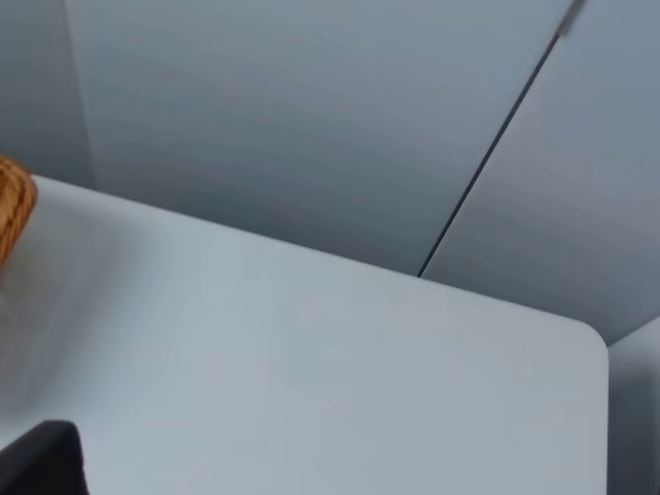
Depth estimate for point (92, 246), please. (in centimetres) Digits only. 62.2
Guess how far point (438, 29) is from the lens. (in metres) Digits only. 0.532
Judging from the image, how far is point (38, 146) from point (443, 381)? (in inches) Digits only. 20.6
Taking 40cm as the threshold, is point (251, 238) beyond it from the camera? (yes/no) yes
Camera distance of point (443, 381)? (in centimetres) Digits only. 62.4
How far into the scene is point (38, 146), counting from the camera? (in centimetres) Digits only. 84.3
